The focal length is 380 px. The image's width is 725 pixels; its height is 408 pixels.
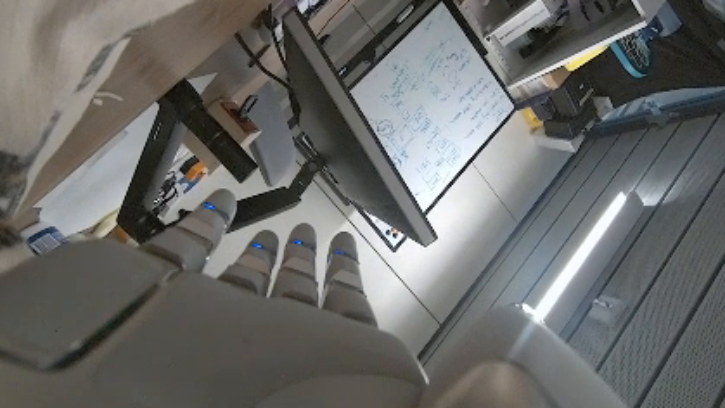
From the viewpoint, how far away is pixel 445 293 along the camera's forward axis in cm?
252.8

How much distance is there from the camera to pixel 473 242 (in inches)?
100.90

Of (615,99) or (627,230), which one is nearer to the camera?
(627,230)

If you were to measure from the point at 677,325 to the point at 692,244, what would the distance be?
38.2 cm

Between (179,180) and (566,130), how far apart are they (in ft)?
7.050

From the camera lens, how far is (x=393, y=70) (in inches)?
84.42

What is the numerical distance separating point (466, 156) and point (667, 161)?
1057 millimetres

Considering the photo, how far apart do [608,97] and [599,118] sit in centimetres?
11.7

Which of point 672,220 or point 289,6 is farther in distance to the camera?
point 672,220

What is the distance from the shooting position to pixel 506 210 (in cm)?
260.8

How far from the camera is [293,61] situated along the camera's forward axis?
1.986 feet

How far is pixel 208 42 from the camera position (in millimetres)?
456

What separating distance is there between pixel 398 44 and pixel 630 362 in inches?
69.86

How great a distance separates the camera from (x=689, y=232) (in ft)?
5.480

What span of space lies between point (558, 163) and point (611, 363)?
1.480 m

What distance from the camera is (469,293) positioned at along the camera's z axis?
8.344 ft

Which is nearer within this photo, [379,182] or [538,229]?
[379,182]

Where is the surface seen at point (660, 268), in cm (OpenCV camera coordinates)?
(132.4, 26.6, 166.4)

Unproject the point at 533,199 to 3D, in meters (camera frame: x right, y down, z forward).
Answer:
(1.205, -0.029, 2.652)

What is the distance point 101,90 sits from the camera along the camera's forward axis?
0.351 m

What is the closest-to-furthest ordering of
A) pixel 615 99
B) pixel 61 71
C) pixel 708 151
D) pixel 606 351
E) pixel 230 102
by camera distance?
1. pixel 61 71
2. pixel 230 102
3. pixel 606 351
4. pixel 708 151
5. pixel 615 99

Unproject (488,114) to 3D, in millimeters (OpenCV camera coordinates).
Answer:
(755, -490, 2256)

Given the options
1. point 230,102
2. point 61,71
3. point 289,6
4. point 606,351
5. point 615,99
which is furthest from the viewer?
point 615,99
